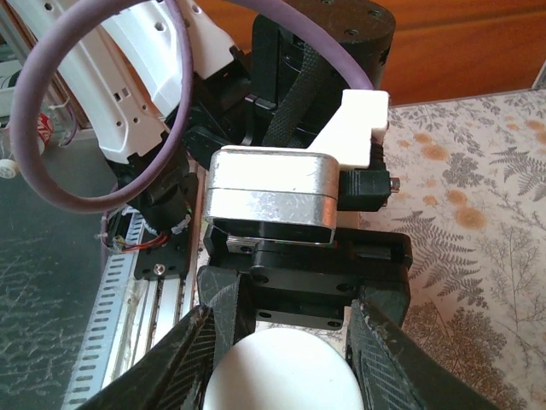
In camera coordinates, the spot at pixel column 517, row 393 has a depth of 0.318 meters.
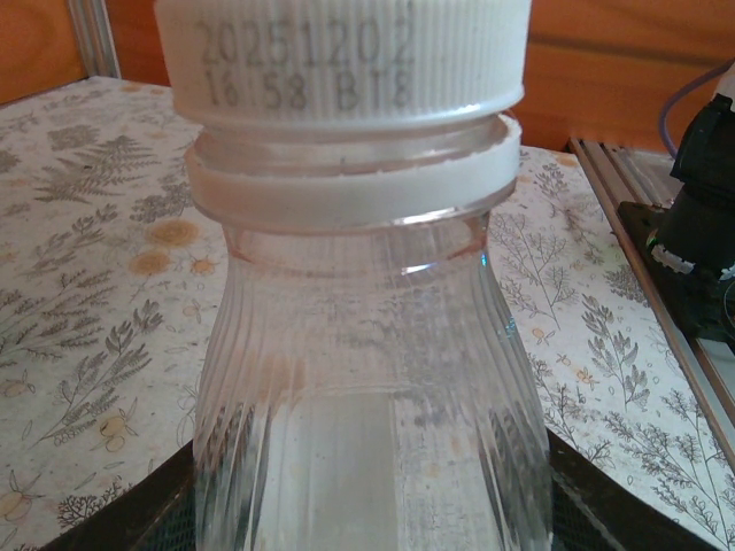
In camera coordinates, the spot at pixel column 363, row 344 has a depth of 0.063 meters.
